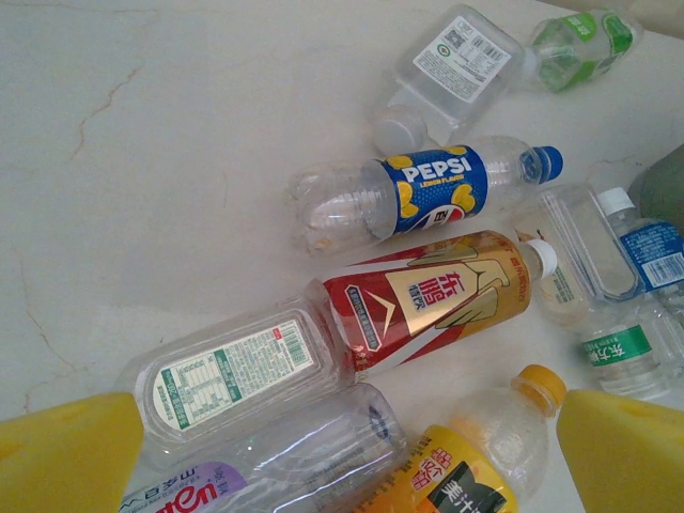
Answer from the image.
How far do the arm's fingertips sit from the white label at x=462, y=59, in cm? Digits only.
34.5
